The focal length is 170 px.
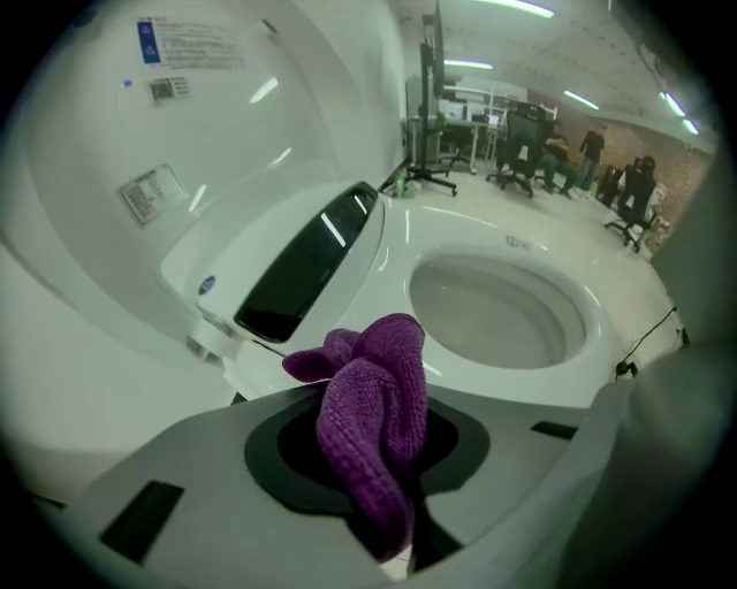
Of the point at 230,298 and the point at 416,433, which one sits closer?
the point at 416,433

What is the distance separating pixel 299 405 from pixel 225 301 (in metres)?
0.103

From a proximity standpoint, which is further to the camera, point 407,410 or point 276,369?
point 276,369

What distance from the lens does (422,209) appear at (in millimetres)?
310

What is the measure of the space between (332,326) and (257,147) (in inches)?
8.91

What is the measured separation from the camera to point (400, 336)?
0.082m

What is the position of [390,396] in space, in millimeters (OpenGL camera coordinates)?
(9, -43, -67)

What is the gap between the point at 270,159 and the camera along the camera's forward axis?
0.169 meters

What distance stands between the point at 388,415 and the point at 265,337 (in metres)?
0.097

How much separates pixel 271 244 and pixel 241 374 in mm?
119

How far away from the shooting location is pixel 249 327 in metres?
0.107

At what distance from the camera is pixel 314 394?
0.256 ft

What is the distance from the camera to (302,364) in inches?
3.91

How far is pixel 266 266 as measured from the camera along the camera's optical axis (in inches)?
5.36

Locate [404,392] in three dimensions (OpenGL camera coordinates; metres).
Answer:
(0.015, -0.042, -0.067)

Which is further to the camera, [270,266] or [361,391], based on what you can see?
[270,266]

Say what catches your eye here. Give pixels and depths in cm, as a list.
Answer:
- cloth [375, 425]: 5.8 cm

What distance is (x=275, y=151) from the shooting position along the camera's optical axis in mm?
173
